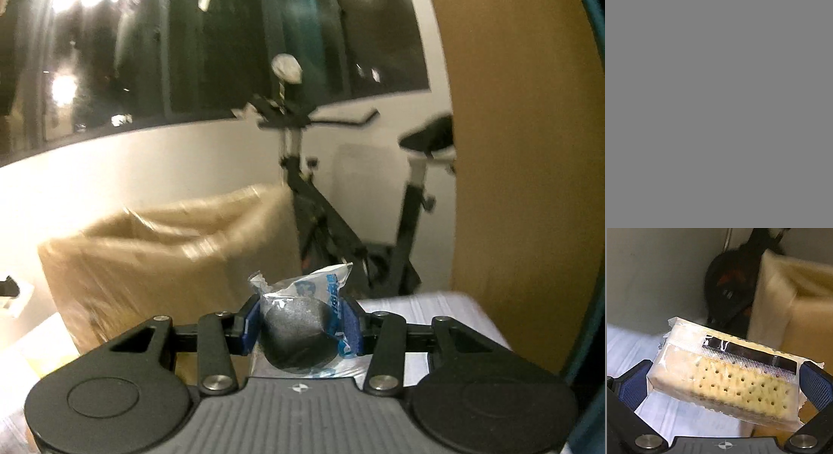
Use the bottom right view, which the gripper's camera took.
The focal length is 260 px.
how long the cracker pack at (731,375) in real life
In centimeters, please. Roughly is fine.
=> approximately 8 cm
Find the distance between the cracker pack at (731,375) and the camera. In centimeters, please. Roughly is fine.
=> approximately 14 cm
